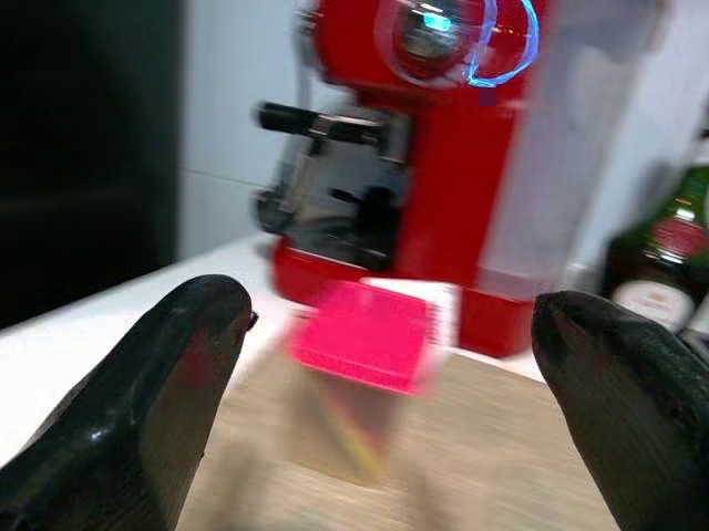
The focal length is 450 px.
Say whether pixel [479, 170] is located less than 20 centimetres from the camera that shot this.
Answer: Nope.
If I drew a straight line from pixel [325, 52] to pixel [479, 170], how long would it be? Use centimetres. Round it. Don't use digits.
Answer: Fifteen centimetres.
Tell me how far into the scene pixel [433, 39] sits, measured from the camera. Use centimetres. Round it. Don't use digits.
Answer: Thirty centimetres.
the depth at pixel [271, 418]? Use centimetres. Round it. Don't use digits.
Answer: Twenty-four centimetres.
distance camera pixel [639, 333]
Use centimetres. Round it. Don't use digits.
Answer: Seven centimetres.
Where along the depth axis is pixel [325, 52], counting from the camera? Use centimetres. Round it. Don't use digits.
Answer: Thirty-four centimetres.
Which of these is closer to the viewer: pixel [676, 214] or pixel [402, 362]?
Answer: Pixel [402, 362].
